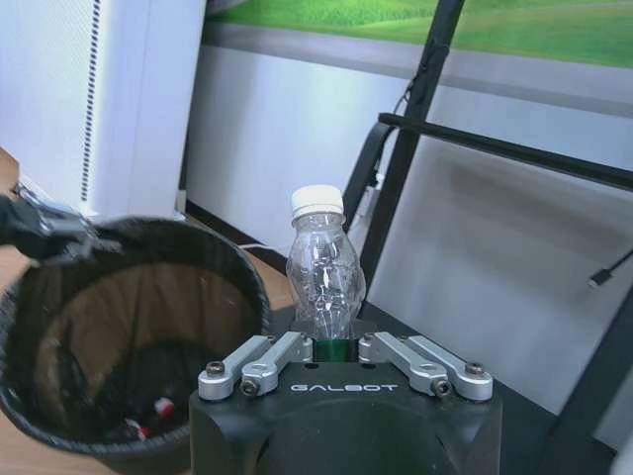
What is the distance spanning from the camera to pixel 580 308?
2.687 feet

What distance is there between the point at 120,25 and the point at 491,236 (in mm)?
1055

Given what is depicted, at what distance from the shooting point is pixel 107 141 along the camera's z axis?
1.052 m

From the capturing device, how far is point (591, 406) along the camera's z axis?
554mm

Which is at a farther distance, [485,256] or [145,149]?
[145,149]

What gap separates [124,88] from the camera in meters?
1.029

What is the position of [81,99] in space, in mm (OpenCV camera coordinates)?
(-614, -382, 1022)

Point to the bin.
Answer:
[138,335]

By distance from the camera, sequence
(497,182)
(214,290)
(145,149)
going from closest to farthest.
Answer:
(214,290)
(497,182)
(145,149)

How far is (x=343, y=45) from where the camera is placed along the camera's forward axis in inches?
44.22

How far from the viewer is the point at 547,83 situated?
2.671 feet

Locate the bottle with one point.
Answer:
(320,277)

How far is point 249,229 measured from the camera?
1467 millimetres

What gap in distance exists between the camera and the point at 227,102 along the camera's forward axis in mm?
1471

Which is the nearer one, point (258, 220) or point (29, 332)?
point (29, 332)

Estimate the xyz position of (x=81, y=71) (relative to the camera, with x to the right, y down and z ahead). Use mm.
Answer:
(-607, -450, 1009)

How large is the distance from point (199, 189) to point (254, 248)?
0.420 m

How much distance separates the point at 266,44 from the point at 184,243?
1.105 meters

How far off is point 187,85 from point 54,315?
95.4cm
